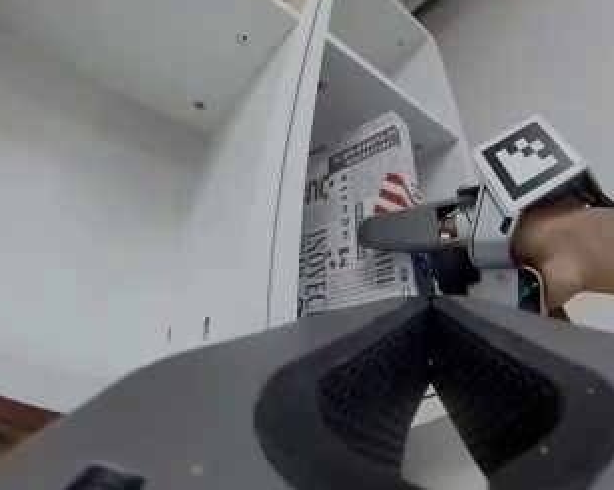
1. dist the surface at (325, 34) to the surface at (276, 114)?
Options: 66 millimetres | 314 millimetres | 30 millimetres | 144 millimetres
144 millimetres
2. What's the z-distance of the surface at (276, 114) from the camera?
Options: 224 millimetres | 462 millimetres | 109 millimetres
224 millimetres
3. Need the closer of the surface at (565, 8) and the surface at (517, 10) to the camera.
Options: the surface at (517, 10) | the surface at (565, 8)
the surface at (565, 8)
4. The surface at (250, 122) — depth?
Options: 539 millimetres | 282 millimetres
282 millimetres
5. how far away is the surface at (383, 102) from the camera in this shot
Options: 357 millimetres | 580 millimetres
357 millimetres
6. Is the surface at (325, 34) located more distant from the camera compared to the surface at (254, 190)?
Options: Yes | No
Yes
